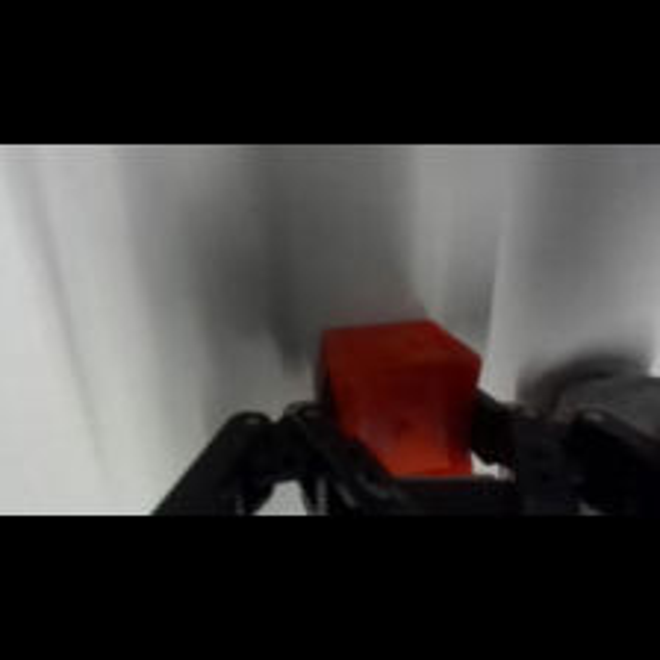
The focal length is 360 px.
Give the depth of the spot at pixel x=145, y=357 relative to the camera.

roughly 16.8 centimetres

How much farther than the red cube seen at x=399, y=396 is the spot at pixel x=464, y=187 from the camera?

roughly 3.4 centimetres

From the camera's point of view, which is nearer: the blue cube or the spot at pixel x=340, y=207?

no blue cube visible

